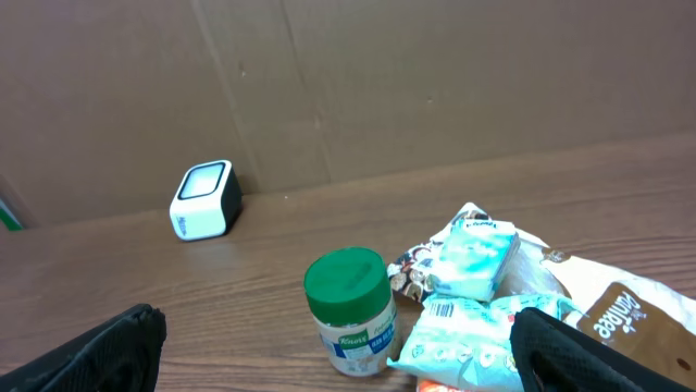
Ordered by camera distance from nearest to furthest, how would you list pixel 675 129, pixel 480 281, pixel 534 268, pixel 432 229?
pixel 480 281 < pixel 534 268 < pixel 432 229 < pixel 675 129

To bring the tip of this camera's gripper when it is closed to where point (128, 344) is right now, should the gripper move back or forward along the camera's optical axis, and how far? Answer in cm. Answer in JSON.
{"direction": "back", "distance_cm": 1.7}

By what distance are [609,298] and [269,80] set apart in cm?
53.7

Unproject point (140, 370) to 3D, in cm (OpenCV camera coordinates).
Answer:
(-4.9, 4.2, 8.3)

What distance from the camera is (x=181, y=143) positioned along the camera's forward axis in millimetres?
680

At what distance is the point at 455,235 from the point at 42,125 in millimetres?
848

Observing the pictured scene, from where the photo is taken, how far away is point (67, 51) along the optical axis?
628 millimetres

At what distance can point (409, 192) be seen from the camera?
21.66 inches

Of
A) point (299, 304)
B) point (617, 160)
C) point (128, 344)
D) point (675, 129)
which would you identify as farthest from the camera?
point (675, 129)

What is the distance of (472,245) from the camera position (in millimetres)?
285

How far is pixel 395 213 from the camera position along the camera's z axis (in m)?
0.502

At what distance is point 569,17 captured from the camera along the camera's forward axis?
481 mm

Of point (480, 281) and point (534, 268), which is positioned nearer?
point (480, 281)

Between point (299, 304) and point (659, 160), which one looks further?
point (659, 160)

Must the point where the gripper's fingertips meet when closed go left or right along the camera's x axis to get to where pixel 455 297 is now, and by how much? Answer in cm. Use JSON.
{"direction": "right", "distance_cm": 8.7}

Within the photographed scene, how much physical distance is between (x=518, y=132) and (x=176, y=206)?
1.830ft

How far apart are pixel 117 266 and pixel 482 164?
60.8 centimetres

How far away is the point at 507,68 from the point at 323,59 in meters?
0.280

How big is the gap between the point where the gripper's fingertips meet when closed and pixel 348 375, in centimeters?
22.4

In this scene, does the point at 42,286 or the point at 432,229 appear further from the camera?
the point at 42,286

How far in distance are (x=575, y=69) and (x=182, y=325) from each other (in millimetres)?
625

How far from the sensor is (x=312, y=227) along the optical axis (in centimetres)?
52.5

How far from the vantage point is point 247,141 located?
652 mm

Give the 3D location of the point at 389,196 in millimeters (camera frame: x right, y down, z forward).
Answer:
(70, 3, 554)

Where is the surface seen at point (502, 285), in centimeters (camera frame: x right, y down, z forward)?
(12.2, 7.0, 27.1)

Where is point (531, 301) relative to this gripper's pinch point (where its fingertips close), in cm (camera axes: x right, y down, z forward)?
(12.4, 3.6, 13.9)

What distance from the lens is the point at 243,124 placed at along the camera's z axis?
637mm
